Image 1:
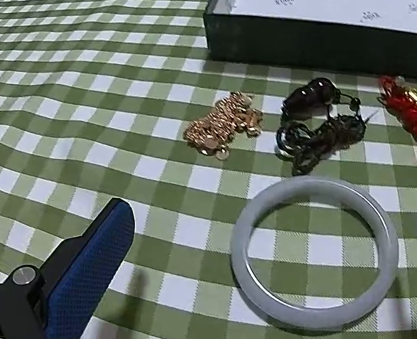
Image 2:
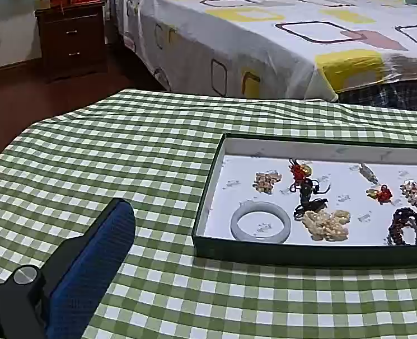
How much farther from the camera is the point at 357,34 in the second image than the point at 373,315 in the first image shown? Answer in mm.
774 millimetres
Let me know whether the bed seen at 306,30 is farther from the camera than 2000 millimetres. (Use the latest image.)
no
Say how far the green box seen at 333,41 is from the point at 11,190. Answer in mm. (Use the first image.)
~210 millimetres
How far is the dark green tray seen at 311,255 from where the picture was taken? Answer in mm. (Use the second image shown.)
~339 millimetres
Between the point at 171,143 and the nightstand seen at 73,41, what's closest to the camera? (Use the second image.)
the point at 171,143
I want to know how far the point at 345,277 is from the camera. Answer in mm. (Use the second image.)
~335 millimetres
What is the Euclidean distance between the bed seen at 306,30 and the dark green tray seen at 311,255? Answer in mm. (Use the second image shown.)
~756 millimetres
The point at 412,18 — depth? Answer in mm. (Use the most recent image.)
~1219 millimetres
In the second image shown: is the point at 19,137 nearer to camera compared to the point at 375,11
yes
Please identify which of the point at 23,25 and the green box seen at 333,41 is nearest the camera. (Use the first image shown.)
the green box seen at 333,41
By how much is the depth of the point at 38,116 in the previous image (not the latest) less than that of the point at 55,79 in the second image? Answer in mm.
1900 millimetres
